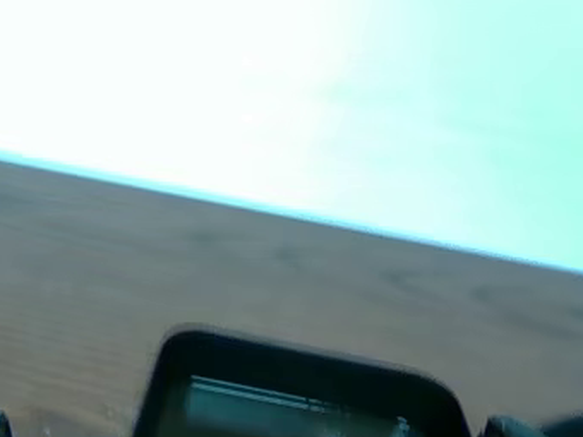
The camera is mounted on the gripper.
So how far away from us is pixel (270,311) in this picture?
Answer:
0.457 m
So how far away from us is pixel (549,410) in this picture?
Answer:
0.430 m
So how far away from us is pixel (467,112) in this picture?
Answer:
0.592 m
